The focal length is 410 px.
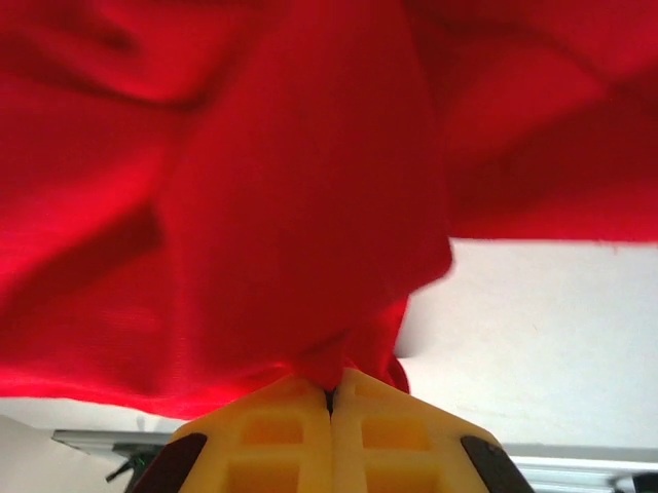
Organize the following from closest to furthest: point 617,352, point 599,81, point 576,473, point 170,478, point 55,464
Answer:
point 170,478
point 599,81
point 617,352
point 576,473
point 55,464

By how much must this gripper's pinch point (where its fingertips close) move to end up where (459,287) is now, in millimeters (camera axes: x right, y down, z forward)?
(40, -21, 34)

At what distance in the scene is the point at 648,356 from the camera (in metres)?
0.132

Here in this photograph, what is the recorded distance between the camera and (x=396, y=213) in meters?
0.090

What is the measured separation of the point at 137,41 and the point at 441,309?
0.116m

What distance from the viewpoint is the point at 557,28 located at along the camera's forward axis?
2.70 inches

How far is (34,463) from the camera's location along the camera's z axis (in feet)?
2.169

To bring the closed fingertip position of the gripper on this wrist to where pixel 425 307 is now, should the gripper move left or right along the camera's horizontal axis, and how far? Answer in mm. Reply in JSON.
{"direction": "right", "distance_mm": 33}

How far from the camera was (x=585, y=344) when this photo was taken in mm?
135

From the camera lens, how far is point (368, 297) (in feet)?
0.317

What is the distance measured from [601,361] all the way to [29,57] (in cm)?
18.9

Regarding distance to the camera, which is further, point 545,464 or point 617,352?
point 545,464

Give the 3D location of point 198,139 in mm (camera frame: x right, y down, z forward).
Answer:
(-29, -24, 90)

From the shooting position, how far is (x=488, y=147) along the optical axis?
0.086 meters

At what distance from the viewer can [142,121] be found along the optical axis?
9.3 cm

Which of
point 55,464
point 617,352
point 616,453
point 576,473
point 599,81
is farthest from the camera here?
point 55,464

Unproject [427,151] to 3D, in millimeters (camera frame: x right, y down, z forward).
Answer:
(21, -20, 83)

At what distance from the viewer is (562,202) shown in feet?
0.284

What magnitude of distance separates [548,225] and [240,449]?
78mm

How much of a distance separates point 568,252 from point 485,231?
0.029 meters

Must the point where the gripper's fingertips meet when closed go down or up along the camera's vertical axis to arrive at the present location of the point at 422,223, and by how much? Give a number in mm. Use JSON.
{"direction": "up", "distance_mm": 39}

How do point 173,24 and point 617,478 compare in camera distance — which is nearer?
point 173,24

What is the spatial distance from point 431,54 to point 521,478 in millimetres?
71

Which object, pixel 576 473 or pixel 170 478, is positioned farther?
pixel 576 473

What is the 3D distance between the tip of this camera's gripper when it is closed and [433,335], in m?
0.070

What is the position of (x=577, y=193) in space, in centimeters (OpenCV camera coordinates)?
(5.3, -1.1, 8.5)
